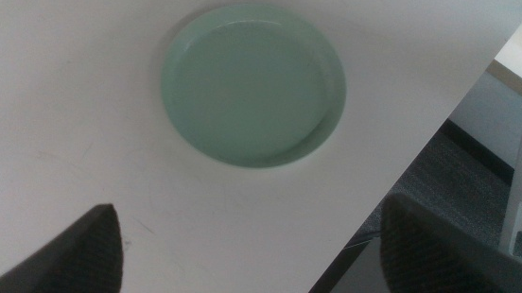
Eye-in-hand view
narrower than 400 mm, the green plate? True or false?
True

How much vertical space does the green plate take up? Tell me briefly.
It's 18 mm tall.

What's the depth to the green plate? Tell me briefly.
Estimated at 442 mm.

